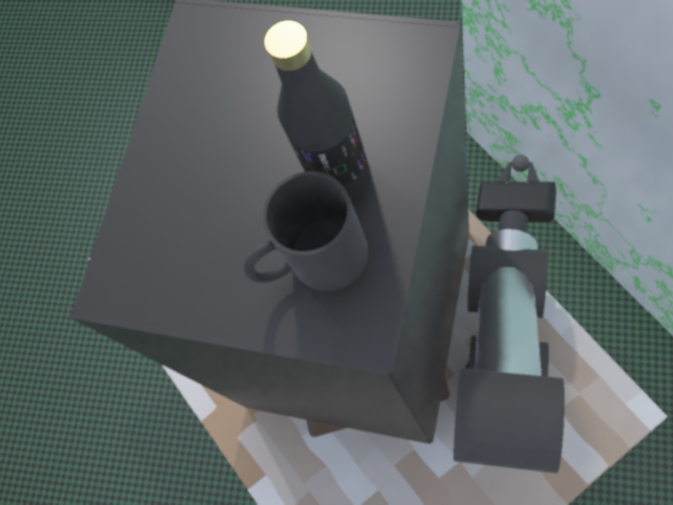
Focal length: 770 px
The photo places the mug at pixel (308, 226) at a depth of seventy-five centimetres.
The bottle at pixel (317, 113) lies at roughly sixty-one centimetres from the camera.
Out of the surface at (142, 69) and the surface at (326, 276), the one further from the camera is the surface at (142, 69).
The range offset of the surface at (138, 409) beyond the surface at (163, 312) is one hundred thirty-four centimetres.
